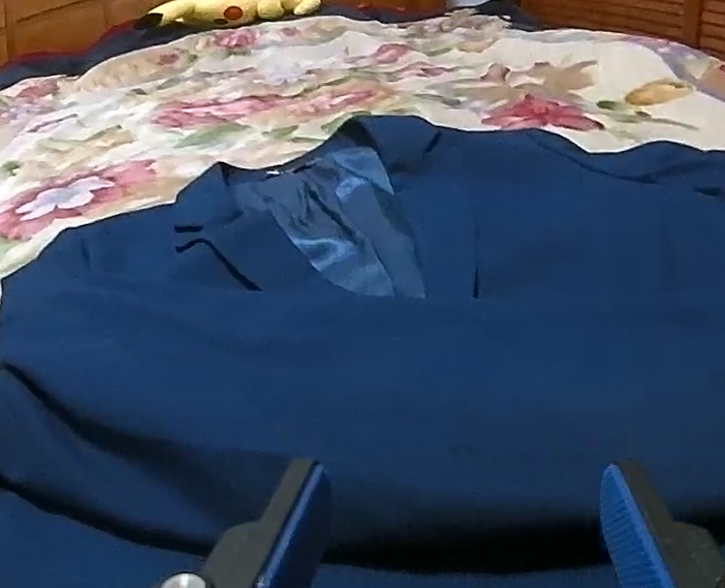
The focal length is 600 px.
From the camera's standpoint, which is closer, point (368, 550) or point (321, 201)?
point (368, 550)

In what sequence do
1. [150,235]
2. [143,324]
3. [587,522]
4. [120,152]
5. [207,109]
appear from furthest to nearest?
[207,109]
[120,152]
[150,235]
[143,324]
[587,522]

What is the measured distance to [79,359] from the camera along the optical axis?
0.774ft

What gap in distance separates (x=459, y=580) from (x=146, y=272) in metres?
0.281

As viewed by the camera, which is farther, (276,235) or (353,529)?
(276,235)

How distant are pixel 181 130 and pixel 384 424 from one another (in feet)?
2.161

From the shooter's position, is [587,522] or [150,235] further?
[150,235]

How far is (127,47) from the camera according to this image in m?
1.367

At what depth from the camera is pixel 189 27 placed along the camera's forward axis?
1423mm

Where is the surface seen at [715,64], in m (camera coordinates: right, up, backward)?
(0.462, 0.321, -0.660)

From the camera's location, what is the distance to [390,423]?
0.683ft

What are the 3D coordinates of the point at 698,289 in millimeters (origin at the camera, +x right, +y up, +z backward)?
(167, 4, -266)

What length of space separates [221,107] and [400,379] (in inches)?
29.47

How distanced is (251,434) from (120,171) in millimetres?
516

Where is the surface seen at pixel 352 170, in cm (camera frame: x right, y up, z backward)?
(-1.0, 10.2, -48.5)

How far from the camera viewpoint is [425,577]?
0.166m

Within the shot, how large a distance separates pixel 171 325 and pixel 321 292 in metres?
0.089

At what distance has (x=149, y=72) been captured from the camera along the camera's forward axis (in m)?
1.260

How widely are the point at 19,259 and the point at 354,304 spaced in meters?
0.331

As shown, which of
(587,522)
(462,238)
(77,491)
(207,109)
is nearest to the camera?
(587,522)

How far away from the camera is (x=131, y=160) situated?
659mm

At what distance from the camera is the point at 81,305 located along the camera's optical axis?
11.03 inches

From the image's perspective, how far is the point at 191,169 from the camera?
59.6 centimetres
